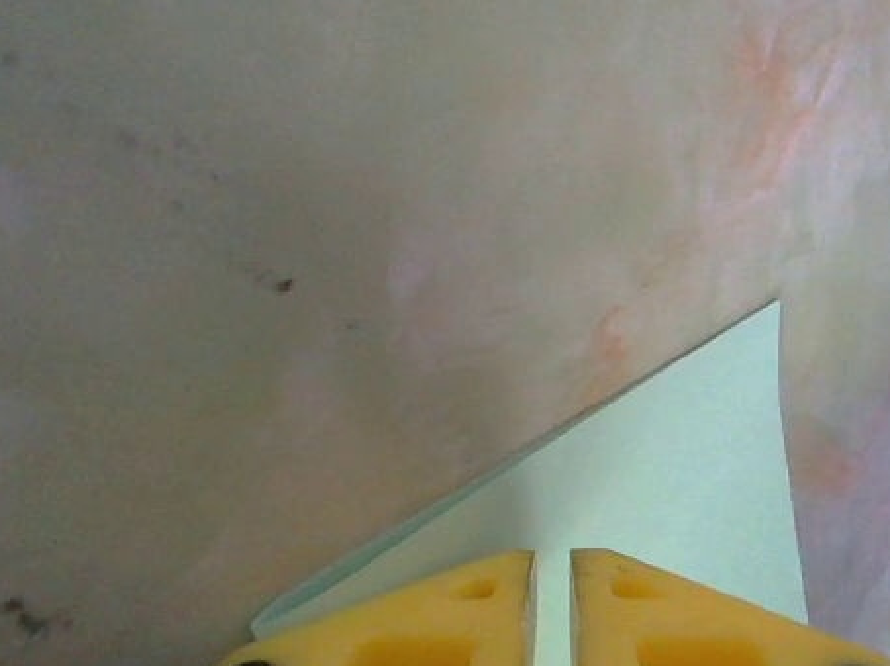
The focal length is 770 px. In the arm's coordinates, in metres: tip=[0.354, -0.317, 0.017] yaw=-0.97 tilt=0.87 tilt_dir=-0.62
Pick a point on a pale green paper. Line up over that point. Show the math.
Pale green paper: pixel (671, 478)
Going straight down, the gripper lands at: (534, 529)
Error right in the picture: about 0.032 m
Error up in the picture: about -0.005 m, after correcting for the viewing angle (in raw pixels, the point is above the landing spot)
Picture right, in the arm's axes = (cos(yaw), sin(yaw)) = (cos(-0.97), sin(-0.97)) = (0.565, -0.825)
Picture up, in the arm's axes = (-sin(yaw), cos(yaw)) = (0.825, 0.565)
Move = error right * picture right + error up * picture up = 0.032 * (0.565, -0.825) + (-0.005) * (0.825, 0.565) = (0.014, -0.029) m
New position = tip + move = (0.354, -0.317) + (0.014, -0.029) = (0.368, -0.346) m
Length of the move = sqrt(0.014^2 + (-0.029)^2) = 0.032 m
Lined up already (within 0.02 m)? 0.032 >= 0.02, so no
